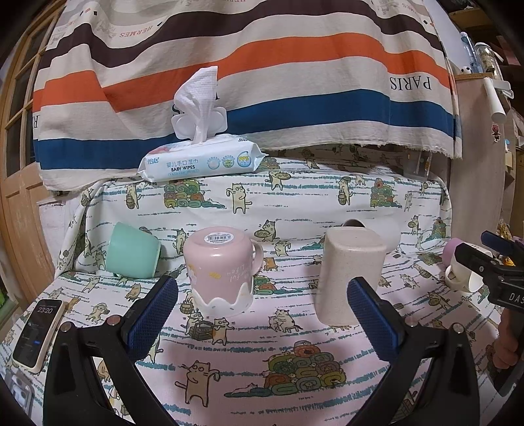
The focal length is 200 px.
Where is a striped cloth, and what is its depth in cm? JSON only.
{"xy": [262, 75], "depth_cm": 32.6}
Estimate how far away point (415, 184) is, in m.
0.382
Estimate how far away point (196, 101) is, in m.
0.279
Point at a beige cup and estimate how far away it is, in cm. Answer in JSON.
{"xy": [349, 274], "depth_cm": 18.1}
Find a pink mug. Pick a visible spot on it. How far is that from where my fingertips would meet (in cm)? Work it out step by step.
Where the fingertips would meet: at (260, 271), depth ≈ 13.1 cm
Pink mug: at (223, 269), depth ≈ 20.3 cm
Ahead = object depth − fingertip depth = 20.3 − 13.1 = 7.2 cm
Right of the fingertips ≈ -3.9 cm
Down from the fingertips ≈ 1.8 cm
Straight-line distance = √(ahead² + right² + down²) = √(7.2² + (-3.9)² + 1.8²) = 8.4 cm
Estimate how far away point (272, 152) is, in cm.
47.0
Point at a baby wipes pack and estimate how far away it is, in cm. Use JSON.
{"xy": [200, 161], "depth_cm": 30.3}
